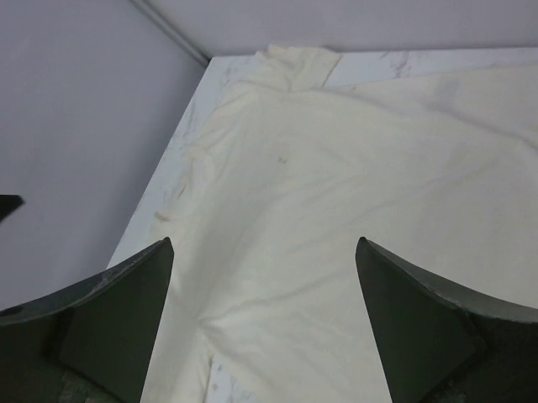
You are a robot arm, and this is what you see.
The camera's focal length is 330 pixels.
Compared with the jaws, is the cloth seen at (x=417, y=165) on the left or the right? right
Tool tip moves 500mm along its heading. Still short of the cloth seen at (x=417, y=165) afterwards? nope
